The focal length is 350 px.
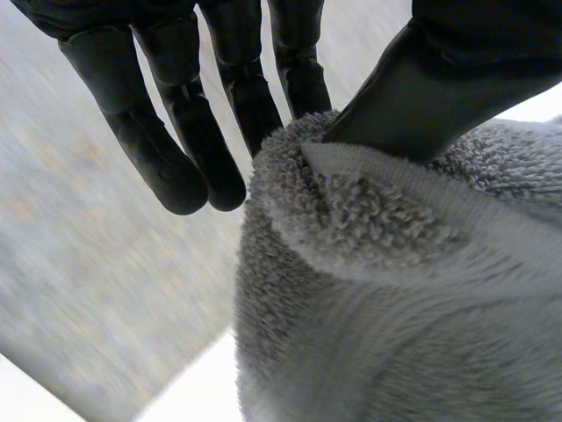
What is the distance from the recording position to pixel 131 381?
0.62 metres

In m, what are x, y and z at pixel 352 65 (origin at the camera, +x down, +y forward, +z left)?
(-0.307, 0.711, -0.147)

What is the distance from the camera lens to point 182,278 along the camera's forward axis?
2.090 feet

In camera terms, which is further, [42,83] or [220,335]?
[220,335]

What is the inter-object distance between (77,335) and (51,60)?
462mm

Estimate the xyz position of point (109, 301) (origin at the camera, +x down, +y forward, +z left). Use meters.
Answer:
(0.154, 0.603, 0.304)

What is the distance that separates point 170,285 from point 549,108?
683 mm

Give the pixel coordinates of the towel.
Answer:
[395,290]

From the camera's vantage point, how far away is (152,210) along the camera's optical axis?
0.61 m

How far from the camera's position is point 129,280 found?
24.06 inches

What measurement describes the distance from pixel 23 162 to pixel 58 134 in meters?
0.07

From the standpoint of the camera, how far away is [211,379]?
0.56 metres

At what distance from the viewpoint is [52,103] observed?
559 mm

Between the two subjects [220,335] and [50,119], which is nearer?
[50,119]

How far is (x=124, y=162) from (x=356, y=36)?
1.718 feet

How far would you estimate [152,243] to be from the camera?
61.8cm

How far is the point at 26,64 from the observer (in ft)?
1.79

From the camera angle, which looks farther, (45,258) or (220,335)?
(220,335)
